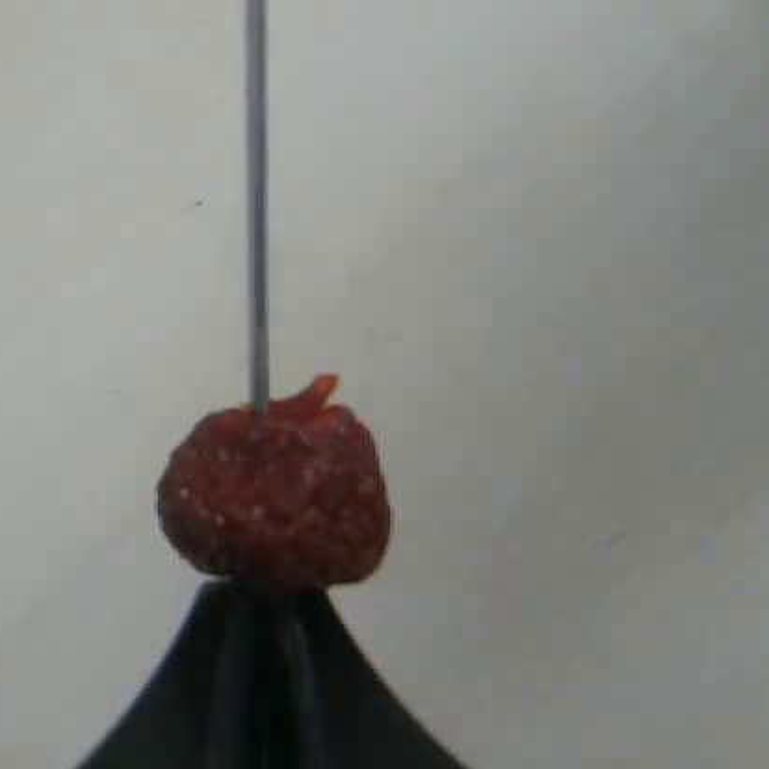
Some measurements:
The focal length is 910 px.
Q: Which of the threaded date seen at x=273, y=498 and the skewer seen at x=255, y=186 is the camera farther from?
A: Given the threaded date seen at x=273, y=498 and the skewer seen at x=255, y=186, the farther one from the lens is the skewer.
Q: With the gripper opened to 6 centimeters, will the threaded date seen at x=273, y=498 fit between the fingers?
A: Yes
